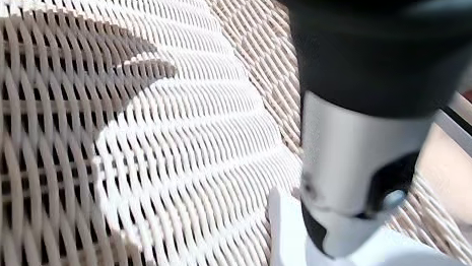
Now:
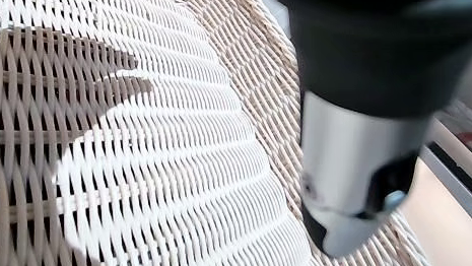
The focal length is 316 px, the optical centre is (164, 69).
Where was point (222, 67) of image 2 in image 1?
[225, 38]
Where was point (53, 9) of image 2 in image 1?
out of view
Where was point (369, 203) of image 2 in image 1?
on the gripper
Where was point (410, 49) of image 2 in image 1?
on the gripper
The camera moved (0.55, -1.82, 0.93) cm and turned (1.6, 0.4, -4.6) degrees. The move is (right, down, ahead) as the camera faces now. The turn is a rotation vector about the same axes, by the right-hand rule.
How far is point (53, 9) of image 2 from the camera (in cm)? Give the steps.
In image 1: out of view, so can't triangulate
Depth ~ 18.4 cm
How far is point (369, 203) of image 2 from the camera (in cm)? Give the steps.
In image 1: it moves with the camera, so can't triangulate
Depth ~ 6.8 cm
